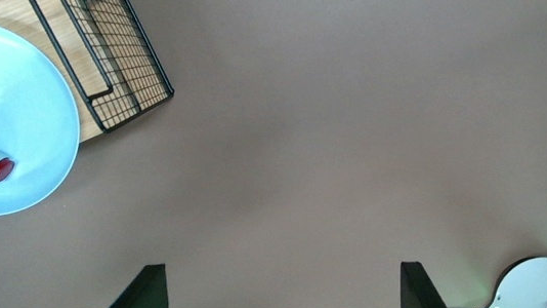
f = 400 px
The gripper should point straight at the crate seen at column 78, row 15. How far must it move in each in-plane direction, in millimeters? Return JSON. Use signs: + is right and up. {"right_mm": -204, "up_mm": 137}
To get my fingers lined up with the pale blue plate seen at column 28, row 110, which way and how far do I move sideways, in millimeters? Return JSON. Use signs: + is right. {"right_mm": -259}
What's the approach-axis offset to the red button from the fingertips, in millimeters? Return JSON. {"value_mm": 224}
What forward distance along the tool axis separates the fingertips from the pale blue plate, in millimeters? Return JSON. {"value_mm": 225}
